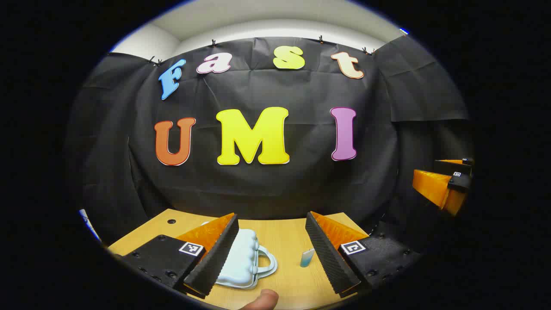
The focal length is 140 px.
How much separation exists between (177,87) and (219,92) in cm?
32.9

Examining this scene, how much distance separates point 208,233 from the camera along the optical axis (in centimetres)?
8.6

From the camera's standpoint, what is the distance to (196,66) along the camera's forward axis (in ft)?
1.894

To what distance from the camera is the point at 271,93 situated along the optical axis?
0.600 meters

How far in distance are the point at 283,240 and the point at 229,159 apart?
1.562 feet

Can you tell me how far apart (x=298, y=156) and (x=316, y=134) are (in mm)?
143

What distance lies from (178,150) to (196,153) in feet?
0.386

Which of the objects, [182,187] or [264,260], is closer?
[264,260]

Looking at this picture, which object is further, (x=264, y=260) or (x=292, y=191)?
(x=292, y=191)

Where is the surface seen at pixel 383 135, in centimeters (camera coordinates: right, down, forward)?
(63.2, -13.7, 60.3)

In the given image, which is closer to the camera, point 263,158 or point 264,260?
point 264,260

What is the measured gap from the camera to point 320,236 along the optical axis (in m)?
0.090

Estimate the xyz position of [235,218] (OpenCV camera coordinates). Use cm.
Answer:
(-4.1, 7.4, 12.6)

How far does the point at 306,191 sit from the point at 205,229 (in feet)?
1.940

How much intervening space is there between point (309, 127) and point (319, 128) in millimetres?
49

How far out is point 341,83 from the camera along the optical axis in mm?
611

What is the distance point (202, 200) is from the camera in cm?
61.5

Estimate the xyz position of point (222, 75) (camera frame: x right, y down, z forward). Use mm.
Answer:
(-290, -512, 590)

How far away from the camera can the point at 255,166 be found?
0.612 m

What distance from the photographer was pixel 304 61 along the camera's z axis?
604mm

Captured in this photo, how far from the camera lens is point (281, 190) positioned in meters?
0.623
